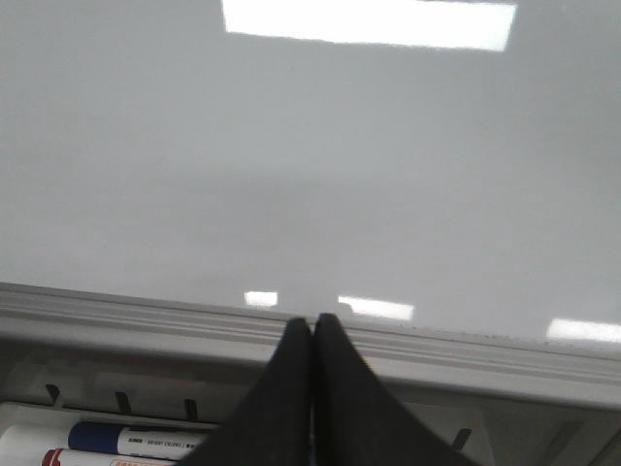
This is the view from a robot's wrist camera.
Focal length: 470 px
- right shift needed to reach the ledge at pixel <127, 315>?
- no
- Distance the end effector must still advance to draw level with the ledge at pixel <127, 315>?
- About 4.8cm along the axis.
